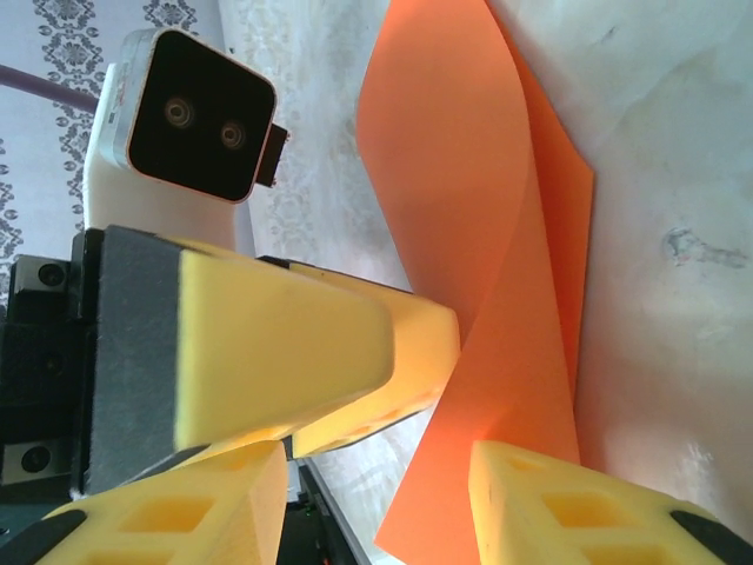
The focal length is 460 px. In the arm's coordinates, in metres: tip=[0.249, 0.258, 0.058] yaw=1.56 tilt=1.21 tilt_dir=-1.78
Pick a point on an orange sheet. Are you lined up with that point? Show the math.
Orange sheet: at (464, 171)
Where the gripper would land if lowered straight down: (527, 425)
Gap right in the picture ≈ -0.047 m
Gap up in the picture ≈ 0.056 m
Picture right, in the arm's axes = (cos(yaw), sin(yaw)) = (cos(1.56), sin(1.56)) = (0.011, 1.000)
Picture up, in the arm's axes = (-sin(yaw), cos(yaw)) = (-1.000, 0.011)
Move = gap right × picture right + gap up × picture up = -0.047 × (0.011, 1.000) + 0.056 × (-1.000, 0.011) = (-0.057, -0.046) m
New position = tip + move = (0.249, 0.258) + (-0.057, -0.046) = (0.192, 0.212) m
Length of the move = √((-0.057)² + (-0.046)²) = 0.073 m
Lined up (within 0.02 m)? 0.073 ≥ 0.02, so no
